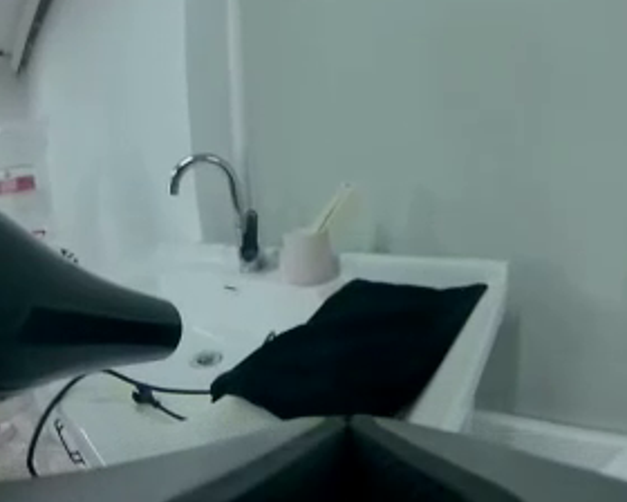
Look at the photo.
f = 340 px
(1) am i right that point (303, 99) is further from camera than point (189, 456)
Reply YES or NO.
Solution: YES
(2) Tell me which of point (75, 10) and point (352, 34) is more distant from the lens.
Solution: Point (75, 10)
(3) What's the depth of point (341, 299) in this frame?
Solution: About 507 millimetres
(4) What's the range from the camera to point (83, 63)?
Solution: About 1357 millimetres
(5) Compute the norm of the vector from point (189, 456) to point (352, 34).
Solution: About 752 millimetres
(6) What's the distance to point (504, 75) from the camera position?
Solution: About 481 millimetres
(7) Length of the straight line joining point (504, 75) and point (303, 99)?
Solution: About 433 millimetres
